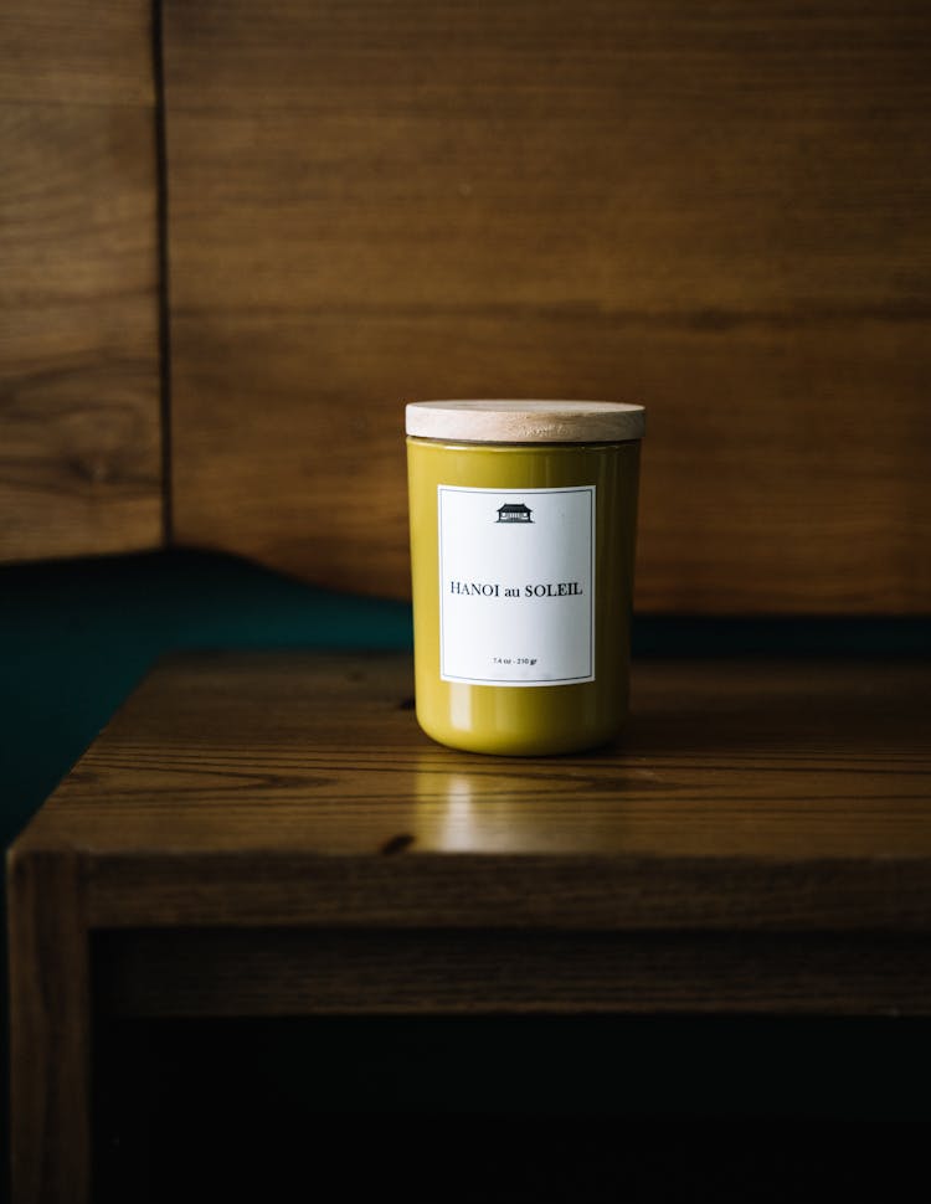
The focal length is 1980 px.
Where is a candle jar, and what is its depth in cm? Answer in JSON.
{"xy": [523, 570], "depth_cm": 64.0}
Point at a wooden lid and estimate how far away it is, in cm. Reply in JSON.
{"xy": [525, 421], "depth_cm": 63.1}
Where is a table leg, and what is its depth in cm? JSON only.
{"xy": [50, 1028], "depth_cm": 57.6}
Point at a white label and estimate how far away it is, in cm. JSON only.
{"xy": [517, 585], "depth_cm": 64.1}
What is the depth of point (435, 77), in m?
0.772
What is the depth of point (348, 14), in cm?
76.9
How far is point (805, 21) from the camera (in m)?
0.769
